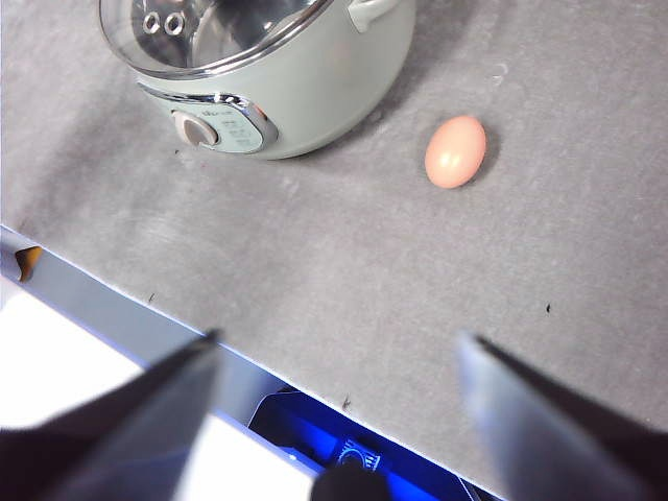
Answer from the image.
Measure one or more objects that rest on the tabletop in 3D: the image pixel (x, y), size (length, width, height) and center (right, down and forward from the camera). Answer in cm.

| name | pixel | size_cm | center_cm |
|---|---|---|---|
| brown egg | [455, 151] | [5.2, 4.3, 3.4] | [9.7, -7.4, 37.2] |

